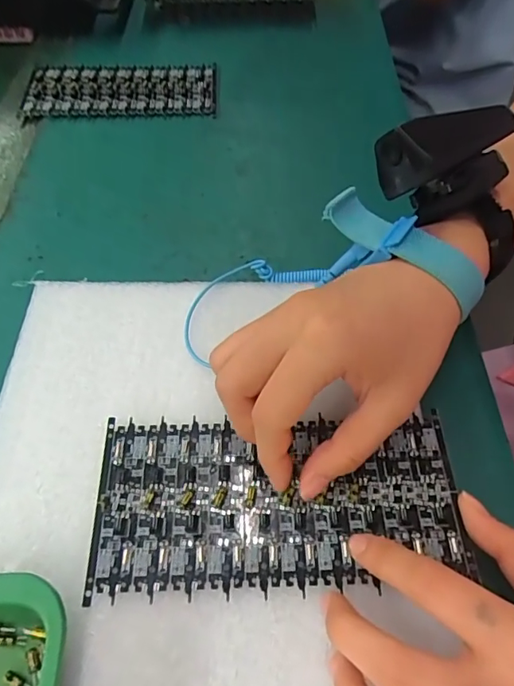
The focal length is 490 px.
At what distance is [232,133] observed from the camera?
1.295 ft

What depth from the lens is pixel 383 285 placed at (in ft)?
0.70

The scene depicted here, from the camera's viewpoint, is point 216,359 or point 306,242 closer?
point 216,359

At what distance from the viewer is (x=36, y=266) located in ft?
1.03

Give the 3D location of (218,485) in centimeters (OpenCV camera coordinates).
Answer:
(-1.8, 6.6, 22.6)

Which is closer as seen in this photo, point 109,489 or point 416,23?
point 109,489

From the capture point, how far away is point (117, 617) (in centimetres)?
19.8

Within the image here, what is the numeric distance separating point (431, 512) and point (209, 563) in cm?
10.1

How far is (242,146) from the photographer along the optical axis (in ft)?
1.28

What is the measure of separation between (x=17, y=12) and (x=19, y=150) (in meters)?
0.19

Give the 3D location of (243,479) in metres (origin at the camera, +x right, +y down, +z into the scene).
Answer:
(-0.007, 0.064, 0.228)

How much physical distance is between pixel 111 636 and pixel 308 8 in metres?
0.54

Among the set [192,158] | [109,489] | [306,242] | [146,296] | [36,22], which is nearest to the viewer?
[109,489]

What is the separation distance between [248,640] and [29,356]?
0.594 ft

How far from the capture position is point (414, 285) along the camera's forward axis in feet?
0.70

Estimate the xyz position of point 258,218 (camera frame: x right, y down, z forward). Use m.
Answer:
(0.001, -0.088, 0.345)

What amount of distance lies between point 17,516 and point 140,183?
244 mm

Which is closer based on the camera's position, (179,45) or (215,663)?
(215,663)

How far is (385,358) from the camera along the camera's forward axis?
19.7cm

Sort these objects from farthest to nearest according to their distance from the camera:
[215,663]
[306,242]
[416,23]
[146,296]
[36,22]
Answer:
[416,23] > [36,22] > [306,242] > [146,296] > [215,663]

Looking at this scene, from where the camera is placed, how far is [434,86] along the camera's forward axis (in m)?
0.73

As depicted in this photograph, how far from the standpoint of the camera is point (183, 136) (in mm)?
394

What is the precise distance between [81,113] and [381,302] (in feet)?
1.09
